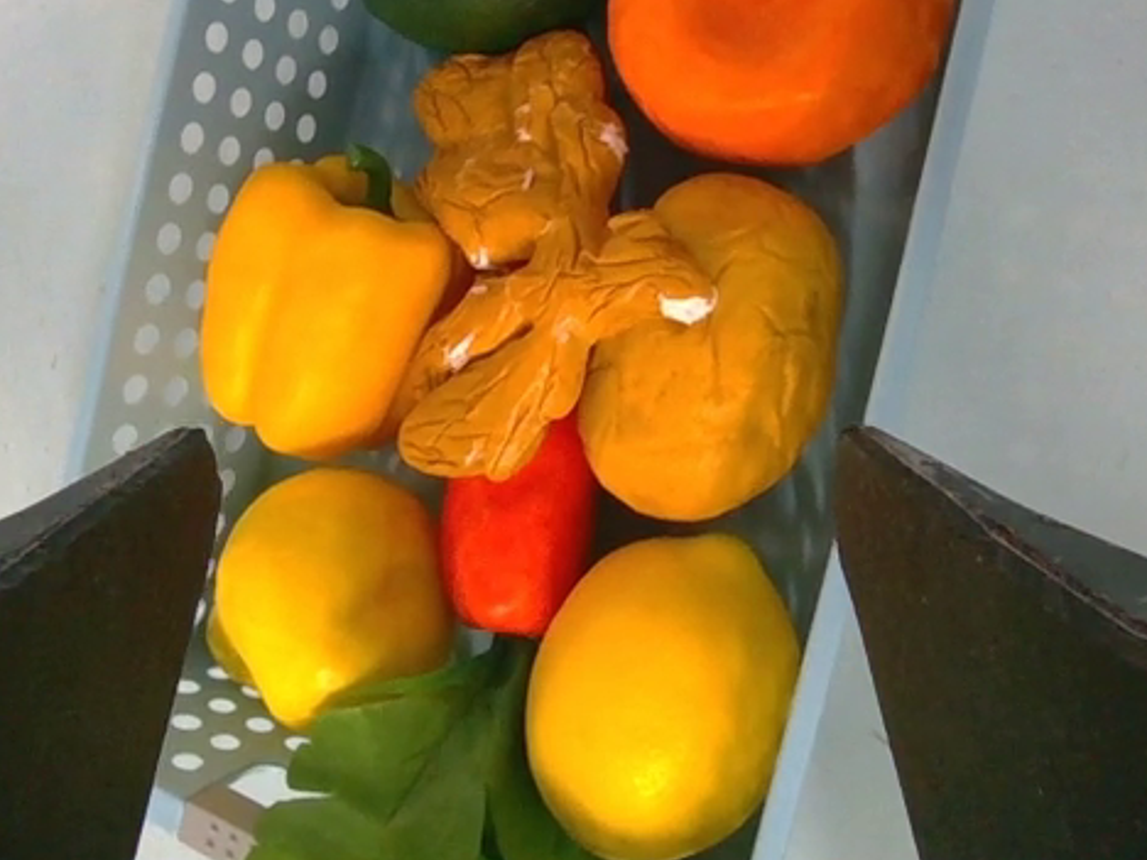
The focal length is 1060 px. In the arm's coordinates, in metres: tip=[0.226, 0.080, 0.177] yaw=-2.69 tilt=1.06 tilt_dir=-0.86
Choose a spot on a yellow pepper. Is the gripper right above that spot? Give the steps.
Yellow pepper: pixel (332, 263)
Going straight down, the gripper lands at: (721, 450)
Offset right in the picture ≈ -0.099 m
Offset up in the picture ≈ 0.050 m
Picture right, in the arm's axes = (cos(yaw), sin(yaw)) = (cos(-2.69), sin(-2.69)) = (-0.900, -0.436)
Picture up, in the arm's axes = (-sin(yaw), cos(yaw)) = (0.436, -0.900)
Move = offset right × picture right + offset up × picture up = -0.099 × (-0.900, -0.436) + 0.050 × (0.436, -0.900) = (0.111, -0.002) m
Goal = tip + move = (0.226, 0.080) + (0.111, -0.002) = (0.337, 0.078) m
Length of the move = √(0.111² + (-0.002)²) = 0.111 m
Lined up (within 0.02 m)? 0.111 ≥ 0.02, so no
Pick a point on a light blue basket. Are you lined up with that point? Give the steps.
Light blue basket: pixel (290, 72)
Going straight down, the gripper lands at: (721, 450)
Offset right in the picture ≈ -0.137 m
Offset up in the picture ≈ 0.119 m
Picture right, in the arm's axes = (cos(yaw), sin(yaw)) = (cos(-2.69), sin(-2.69)) = (-0.900, -0.436)
Picture up, in the arm's axes = (-sin(yaw), cos(yaw)) = (0.436, -0.900)
Move = offset right × picture right + offset up × picture up = -0.137 × (-0.900, -0.436) + 0.119 × (0.436, -0.900) = (0.175, -0.047) m
Goal = tip + move = (0.226, 0.080) + (0.175, -0.047) = (0.401, 0.033) m
Length of the move = √(0.175² + (-0.047)²) = 0.181 m
Lined up (within 0.02 m)? 0.181 ≥ 0.02, so no
